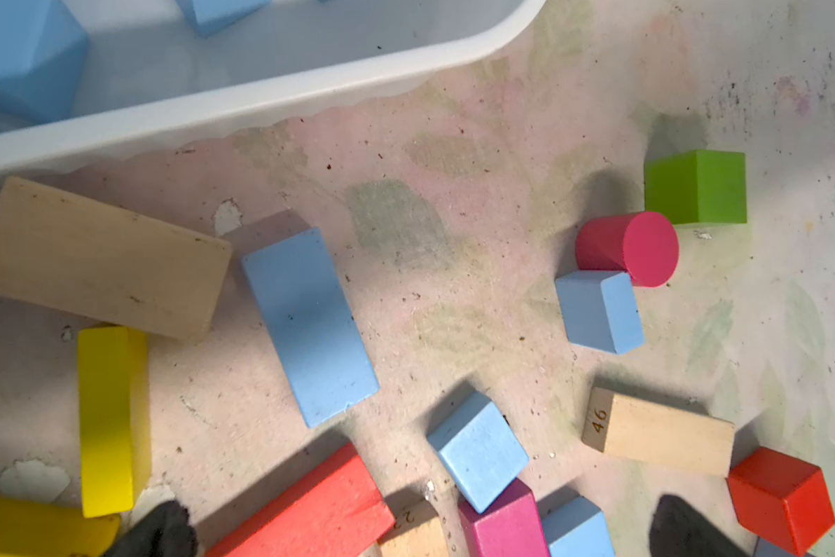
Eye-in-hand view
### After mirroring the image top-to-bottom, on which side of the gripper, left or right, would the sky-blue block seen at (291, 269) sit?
Left.

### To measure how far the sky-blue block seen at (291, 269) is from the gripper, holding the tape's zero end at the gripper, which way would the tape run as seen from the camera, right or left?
Left.

